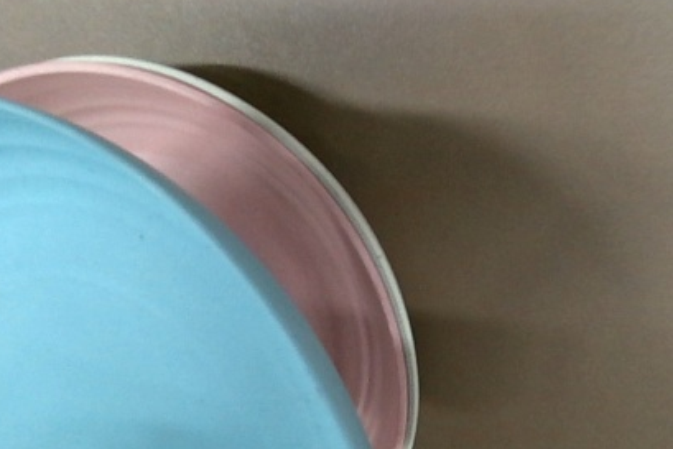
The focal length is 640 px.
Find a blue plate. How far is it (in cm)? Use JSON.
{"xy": [120, 393], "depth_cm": 15.6}
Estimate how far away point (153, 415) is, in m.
0.15
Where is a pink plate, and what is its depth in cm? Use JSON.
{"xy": [193, 130], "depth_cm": 19.6}
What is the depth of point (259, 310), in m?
0.13
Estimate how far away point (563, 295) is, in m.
0.20
